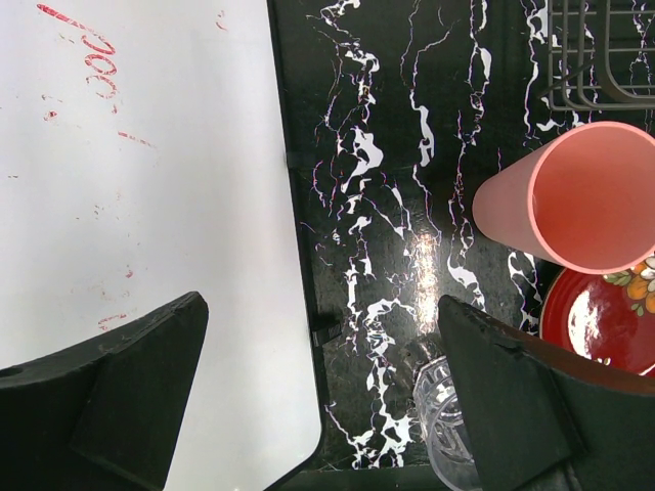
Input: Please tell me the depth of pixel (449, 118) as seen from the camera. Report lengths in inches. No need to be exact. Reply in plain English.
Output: Somewhere near 14 in.
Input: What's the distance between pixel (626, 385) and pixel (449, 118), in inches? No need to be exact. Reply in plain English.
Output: 13 in
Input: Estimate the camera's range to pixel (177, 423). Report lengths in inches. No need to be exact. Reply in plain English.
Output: Estimated at 5 in.
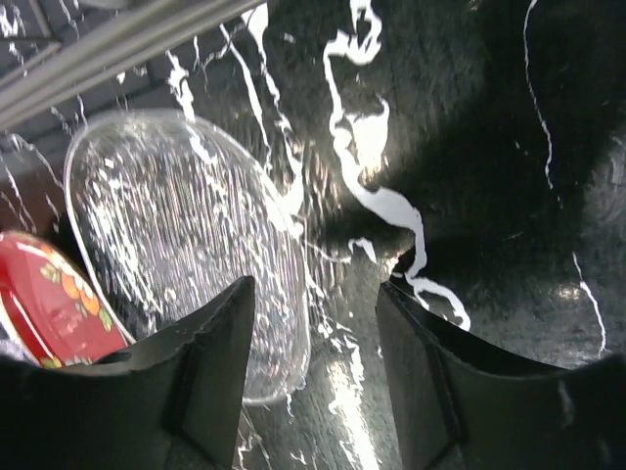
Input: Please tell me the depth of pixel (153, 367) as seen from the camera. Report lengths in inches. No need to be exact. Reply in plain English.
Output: Somewhere near 3 in.
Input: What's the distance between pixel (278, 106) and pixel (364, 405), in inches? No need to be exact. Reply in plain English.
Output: 6 in
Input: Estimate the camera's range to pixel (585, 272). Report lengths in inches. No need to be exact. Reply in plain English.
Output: Estimated at 5 in.
